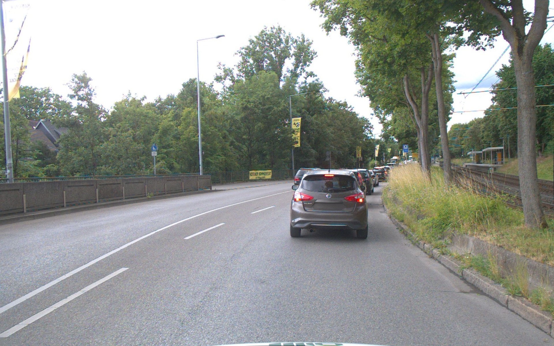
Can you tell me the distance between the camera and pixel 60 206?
1611 cm

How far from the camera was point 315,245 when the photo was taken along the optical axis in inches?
376

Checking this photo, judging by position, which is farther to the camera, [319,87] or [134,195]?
[319,87]

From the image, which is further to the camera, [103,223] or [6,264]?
[103,223]

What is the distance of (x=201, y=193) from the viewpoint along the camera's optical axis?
27888 millimetres

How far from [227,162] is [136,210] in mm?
31964

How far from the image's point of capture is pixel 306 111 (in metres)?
67.2

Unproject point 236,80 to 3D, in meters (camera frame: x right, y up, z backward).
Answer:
(-6.98, 13.19, -72.22)

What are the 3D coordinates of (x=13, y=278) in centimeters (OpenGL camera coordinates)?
(-381, -146, -662)

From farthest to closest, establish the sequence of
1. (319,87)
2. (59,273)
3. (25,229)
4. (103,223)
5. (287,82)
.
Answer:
(319,87) → (287,82) → (103,223) → (25,229) → (59,273)

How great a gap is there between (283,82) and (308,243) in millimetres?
57297

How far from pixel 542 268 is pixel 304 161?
59479mm

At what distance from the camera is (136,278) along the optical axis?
21.7 feet

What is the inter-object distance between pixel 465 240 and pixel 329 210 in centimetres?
296

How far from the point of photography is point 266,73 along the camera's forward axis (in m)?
63.4

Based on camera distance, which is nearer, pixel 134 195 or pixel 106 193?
pixel 106 193

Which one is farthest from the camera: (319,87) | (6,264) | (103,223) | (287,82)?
(319,87)

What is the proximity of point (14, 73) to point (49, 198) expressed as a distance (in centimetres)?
453

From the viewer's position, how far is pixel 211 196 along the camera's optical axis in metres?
25.3

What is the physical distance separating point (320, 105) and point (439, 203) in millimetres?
70458

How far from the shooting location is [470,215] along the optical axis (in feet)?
28.3

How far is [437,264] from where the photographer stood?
7.71 m

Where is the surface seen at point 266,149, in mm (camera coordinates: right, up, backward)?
(-1834, 2464, -57142)
